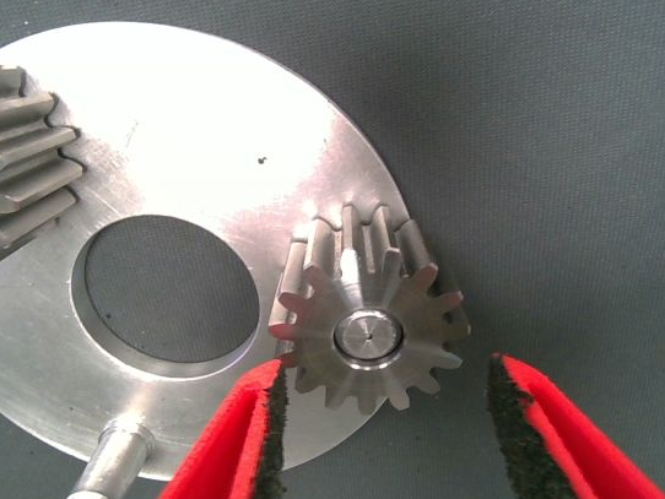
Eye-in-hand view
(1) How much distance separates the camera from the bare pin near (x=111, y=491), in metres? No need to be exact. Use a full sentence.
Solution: From where the picture was taken, the bare pin near (x=111, y=491) is about 0.12 m away.
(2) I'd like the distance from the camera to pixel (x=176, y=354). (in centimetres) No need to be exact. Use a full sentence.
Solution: In this image, the depth of pixel (x=176, y=354) is roughly 14 cm.
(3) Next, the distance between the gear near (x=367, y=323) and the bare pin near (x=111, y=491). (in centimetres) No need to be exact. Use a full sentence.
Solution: The vector from the gear near (x=367, y=323) to the bare pin near (x=111, y=491) has a length of 9 cm.
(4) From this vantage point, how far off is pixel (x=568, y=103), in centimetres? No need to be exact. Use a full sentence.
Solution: In this image, the depth of pixel (x=568, y=103) is roughly 11 cm.
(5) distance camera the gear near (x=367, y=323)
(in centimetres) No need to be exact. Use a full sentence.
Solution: Along the camera's viewing axis, the gear near (x=367, y=323) is 10 cm out.
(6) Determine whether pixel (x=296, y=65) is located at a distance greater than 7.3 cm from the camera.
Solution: yes
